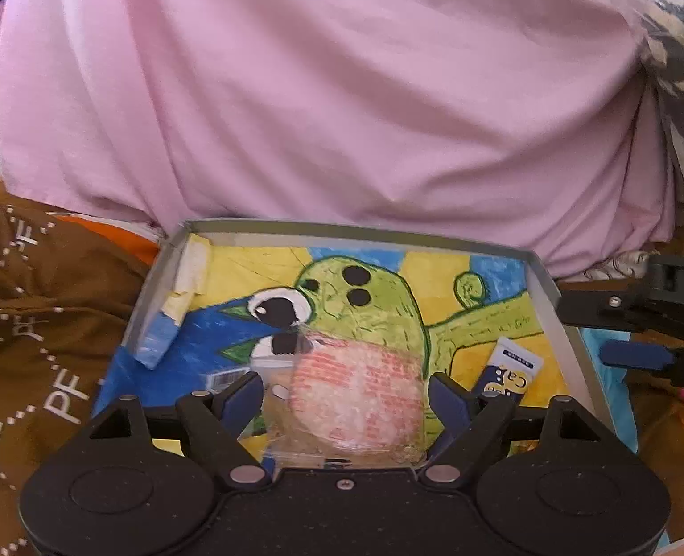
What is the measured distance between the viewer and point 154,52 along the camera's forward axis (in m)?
0.201

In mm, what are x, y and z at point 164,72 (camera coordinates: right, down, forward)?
(-148, -176, 213)

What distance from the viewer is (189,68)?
21.3 cm

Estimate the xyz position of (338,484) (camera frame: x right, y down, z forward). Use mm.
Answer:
(-1, 39, 54)

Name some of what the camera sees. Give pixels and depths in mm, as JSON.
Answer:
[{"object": "shallow grey box", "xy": [342, 229], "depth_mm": 286}]

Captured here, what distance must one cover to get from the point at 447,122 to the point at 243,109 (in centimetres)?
16.7

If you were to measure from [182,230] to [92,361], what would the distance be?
136 millimetres

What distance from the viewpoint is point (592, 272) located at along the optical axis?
0.988 ft

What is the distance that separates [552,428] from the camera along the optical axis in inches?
2.71

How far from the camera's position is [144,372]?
187mm

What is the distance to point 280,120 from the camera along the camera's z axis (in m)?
0.242

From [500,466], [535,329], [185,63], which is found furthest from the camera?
[535,329]

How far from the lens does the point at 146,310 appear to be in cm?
20.8

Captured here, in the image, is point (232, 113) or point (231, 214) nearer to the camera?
point (232, 113)

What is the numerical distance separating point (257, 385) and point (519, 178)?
29.1cm

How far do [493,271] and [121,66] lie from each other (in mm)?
384

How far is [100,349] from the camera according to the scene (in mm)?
169

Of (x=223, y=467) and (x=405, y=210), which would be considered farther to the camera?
(x=405, y=210)
